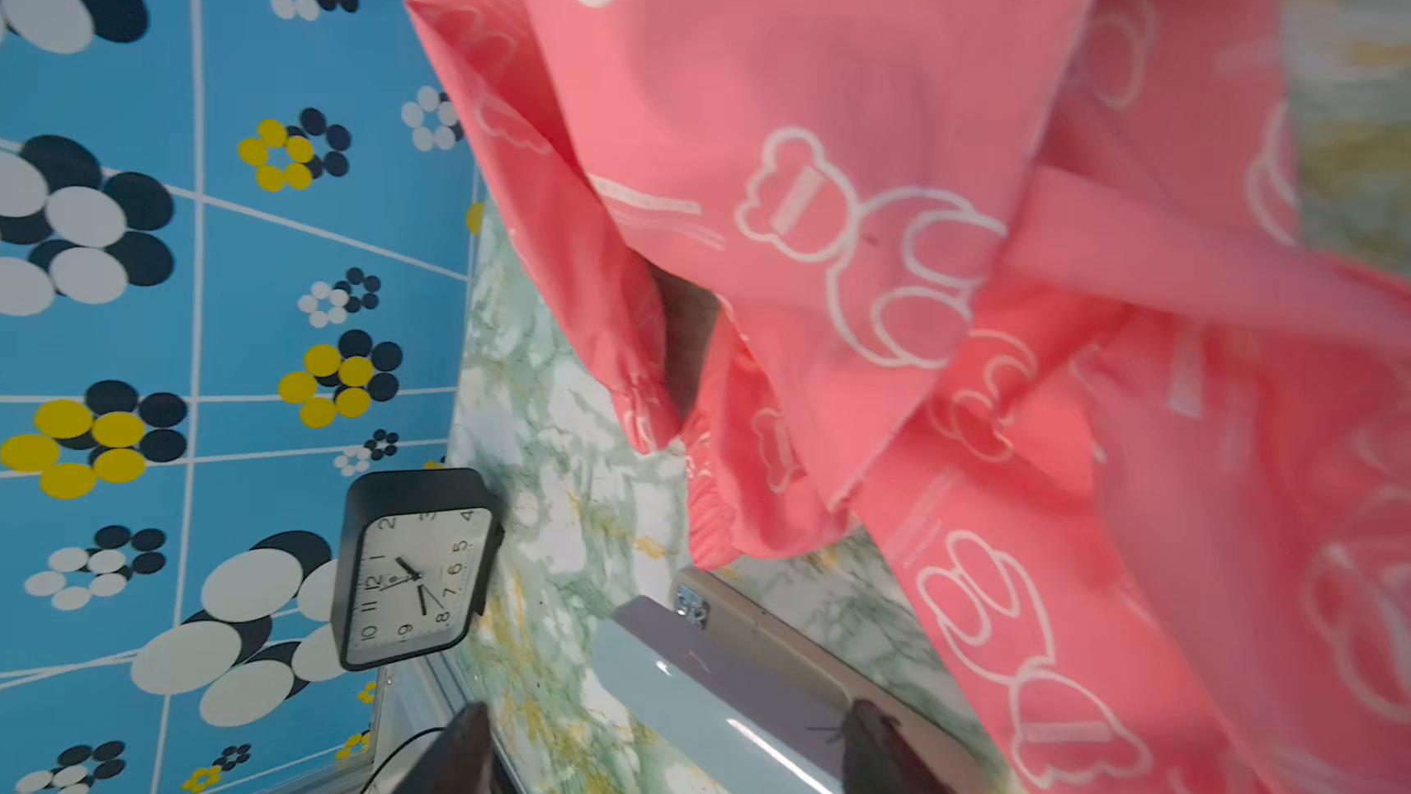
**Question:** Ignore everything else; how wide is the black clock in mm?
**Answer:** 109 millimeters

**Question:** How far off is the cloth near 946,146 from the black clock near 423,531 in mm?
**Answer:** 376 millimeters

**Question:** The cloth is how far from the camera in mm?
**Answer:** 121 millimeters

